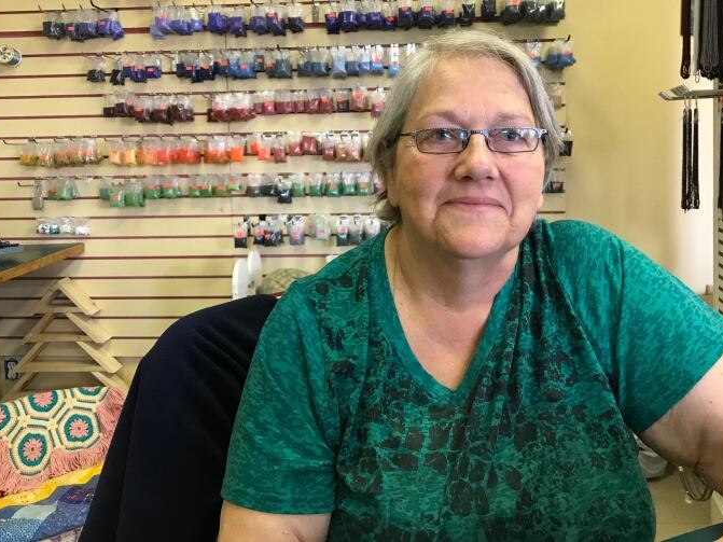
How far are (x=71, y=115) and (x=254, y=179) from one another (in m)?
1.30

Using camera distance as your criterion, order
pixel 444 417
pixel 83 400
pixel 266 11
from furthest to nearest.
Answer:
pixel 266 11
pixel 83 400
pixel 444 417

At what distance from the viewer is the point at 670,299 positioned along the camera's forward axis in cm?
125

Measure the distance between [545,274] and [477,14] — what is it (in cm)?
315

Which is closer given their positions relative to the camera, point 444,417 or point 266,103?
point 444,417

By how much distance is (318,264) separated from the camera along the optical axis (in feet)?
14.6

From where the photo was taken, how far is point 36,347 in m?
4.54

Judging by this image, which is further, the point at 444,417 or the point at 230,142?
the point at 230,142

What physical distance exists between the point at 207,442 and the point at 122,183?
3.46m

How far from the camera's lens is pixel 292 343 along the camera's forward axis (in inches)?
50.6

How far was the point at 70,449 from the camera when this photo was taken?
289cm

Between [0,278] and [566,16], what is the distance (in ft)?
11.5

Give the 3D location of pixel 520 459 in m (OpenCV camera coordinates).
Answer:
(0.28, 0.33, 1.22)

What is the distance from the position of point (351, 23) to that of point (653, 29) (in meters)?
1.77

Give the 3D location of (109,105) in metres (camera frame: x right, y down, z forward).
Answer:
(-1.58, -1.04, 4.39)

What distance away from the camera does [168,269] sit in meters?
4.53

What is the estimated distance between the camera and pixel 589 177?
425 cm

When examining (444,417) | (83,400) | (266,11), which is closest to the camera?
(444,417)

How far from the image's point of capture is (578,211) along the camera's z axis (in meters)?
4.28

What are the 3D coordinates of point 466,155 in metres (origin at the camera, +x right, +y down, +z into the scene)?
(0.19, -0.21, 1.27)

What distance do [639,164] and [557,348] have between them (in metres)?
3.31

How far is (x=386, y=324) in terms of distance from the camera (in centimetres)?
133

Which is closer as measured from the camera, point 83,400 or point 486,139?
point 486,139
